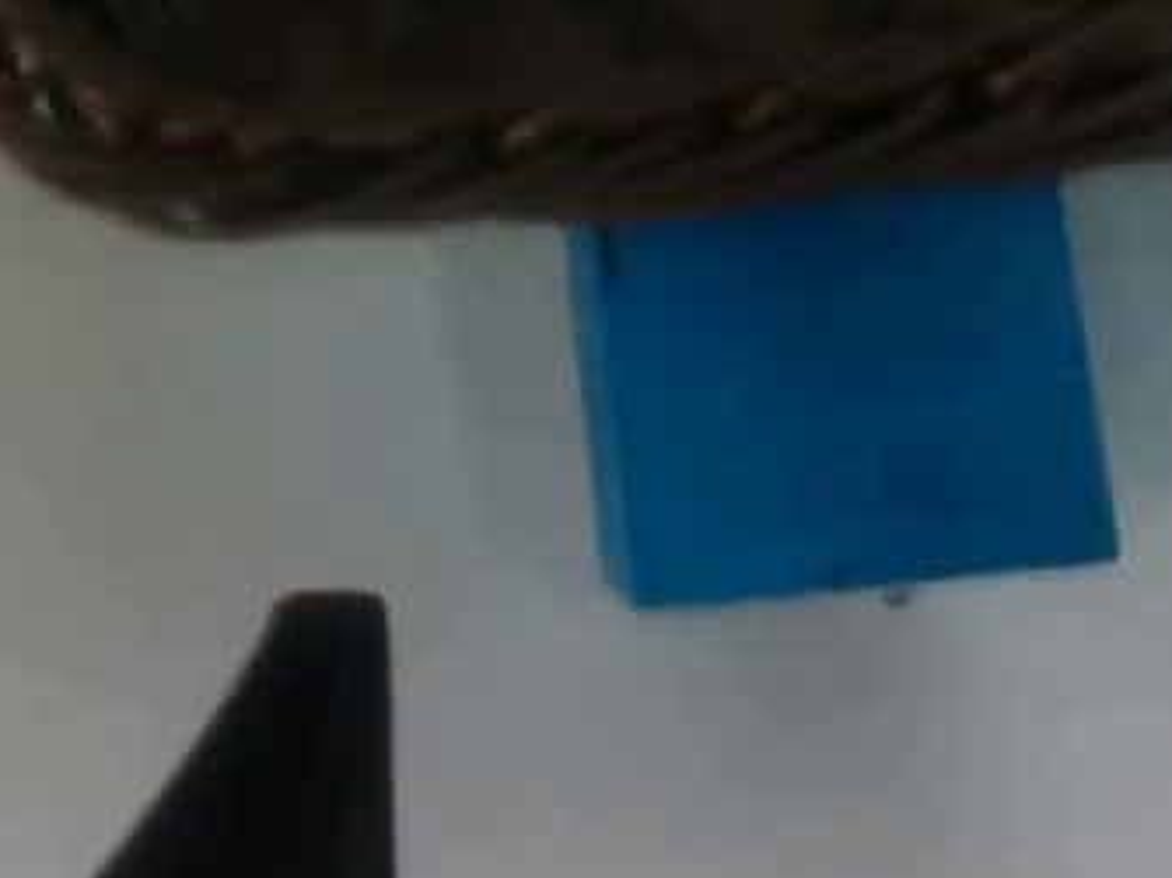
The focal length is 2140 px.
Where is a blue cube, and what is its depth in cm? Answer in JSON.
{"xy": [841, 397], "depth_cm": 21.9}
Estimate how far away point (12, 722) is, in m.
0.260
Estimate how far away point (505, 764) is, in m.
0.260
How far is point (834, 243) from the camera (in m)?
0.221
